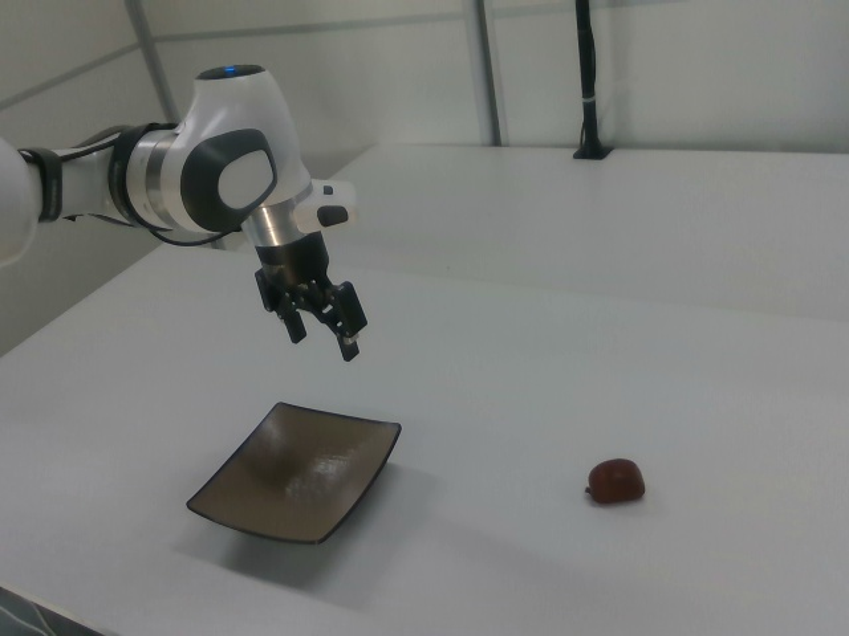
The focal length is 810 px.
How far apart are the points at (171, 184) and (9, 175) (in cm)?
17.6
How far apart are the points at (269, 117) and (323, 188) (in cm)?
10.5
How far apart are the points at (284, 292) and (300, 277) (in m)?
0.053
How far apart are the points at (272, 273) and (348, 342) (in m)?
0.119
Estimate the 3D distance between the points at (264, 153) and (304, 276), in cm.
16.1
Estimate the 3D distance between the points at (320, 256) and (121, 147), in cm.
23.4
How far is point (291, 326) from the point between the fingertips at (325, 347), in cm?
5.1
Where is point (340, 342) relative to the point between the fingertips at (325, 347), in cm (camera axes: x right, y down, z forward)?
2.3, -0.8, -5.0
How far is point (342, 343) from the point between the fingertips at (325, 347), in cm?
5.7
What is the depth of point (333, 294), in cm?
88.5
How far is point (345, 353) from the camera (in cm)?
94.3
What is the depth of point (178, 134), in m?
0.755
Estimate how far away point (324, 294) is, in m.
0.906
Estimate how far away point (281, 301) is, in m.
0.953
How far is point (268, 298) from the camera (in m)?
0.979
